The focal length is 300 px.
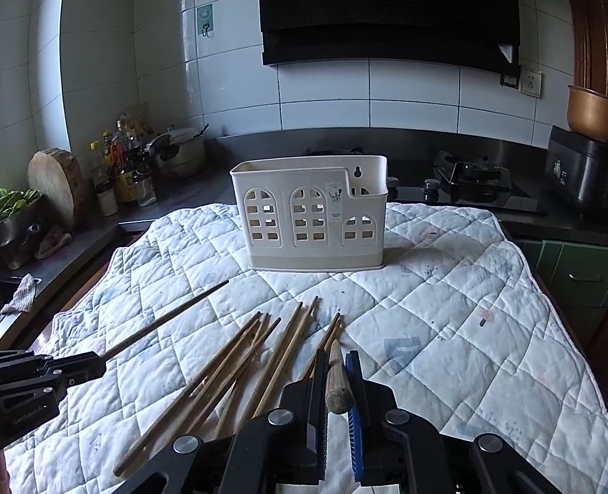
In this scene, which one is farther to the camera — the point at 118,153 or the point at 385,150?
the point at 385,150

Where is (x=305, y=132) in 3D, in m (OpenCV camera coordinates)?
(-0.002, -0.427, 1.080)

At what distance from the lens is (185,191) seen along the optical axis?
936 millimetres

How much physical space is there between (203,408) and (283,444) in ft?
0.708

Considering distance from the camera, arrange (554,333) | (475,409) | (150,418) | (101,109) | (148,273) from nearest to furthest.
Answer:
(475,409), (150,418), (554,333), (148,273), (101,109)

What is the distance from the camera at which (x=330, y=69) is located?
96.5cm

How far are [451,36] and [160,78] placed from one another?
1.138 m

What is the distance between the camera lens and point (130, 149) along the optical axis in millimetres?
849

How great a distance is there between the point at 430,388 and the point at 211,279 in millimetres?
320

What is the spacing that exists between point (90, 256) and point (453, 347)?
841 millimetres

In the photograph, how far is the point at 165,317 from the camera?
354mm

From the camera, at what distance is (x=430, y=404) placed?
0.708 feet

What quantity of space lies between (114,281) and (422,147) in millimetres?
1030

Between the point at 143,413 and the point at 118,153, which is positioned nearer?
the point at 143,413

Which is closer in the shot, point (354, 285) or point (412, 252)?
point (354, 285)

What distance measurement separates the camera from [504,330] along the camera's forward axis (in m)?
0.275

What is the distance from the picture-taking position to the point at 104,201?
0.838m

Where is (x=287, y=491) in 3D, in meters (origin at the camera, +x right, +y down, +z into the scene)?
(-0.017, 0.174, 0.166)

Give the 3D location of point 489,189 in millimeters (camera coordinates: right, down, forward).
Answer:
(521, -180, 744)

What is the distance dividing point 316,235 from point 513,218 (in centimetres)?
51.1

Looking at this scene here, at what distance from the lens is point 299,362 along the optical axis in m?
0.279

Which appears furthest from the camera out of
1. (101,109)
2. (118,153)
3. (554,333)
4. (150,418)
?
(101,109)

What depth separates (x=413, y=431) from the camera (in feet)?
0.197
